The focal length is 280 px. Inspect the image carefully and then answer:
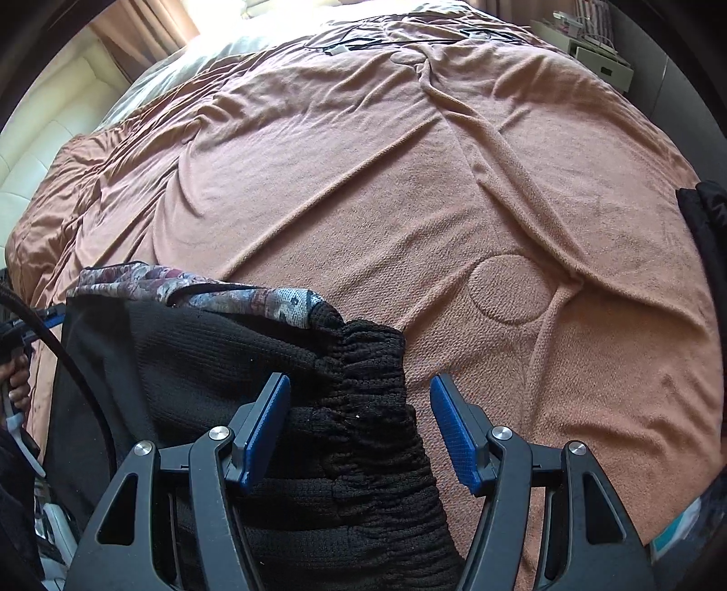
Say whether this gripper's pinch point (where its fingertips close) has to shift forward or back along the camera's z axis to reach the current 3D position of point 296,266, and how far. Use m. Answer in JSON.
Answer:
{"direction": "forward", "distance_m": 0.059}

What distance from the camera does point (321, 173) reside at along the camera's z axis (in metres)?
0.215

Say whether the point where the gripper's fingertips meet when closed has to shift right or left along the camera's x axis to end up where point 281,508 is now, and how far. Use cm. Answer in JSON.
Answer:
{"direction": "left", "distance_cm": 3.7}

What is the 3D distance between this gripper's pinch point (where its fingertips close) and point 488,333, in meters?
0.072

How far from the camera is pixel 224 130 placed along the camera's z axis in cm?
29.3

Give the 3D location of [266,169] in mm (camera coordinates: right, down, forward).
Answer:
(-89, -131, 238)

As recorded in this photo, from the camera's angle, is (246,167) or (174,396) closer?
(174,396)

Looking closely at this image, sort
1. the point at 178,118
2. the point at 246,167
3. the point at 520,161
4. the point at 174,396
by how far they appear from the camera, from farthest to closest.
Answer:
the point at 178,118 > the point at 246,167 > the point at 520,161 > the point at 174,396

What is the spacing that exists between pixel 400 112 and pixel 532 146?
0.127 meters

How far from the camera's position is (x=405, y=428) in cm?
11.4

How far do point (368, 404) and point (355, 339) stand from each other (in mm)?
32

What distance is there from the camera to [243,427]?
0.078 m

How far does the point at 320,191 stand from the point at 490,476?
0.208 meters

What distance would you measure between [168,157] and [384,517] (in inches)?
19.48

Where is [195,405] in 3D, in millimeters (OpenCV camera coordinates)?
(-83, 49, 120)

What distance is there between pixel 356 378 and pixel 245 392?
55mm

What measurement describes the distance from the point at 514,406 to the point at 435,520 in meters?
0.069

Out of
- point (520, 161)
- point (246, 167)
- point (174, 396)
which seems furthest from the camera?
point (246, 167)

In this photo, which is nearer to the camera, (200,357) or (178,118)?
(200,357)

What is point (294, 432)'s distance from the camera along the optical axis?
0.112 m

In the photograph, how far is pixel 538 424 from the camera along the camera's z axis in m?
0.118

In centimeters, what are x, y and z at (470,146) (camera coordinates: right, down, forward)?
(8.8, -12.9, 19.1)

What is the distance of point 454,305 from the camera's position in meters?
0.151

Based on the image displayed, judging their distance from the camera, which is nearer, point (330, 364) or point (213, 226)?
point (330, 364)

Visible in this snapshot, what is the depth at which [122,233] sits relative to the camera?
27.0 cm

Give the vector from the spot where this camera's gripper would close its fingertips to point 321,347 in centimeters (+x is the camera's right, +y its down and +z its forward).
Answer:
(-2.0, -1.8, 0.5)

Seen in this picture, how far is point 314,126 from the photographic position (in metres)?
0.245
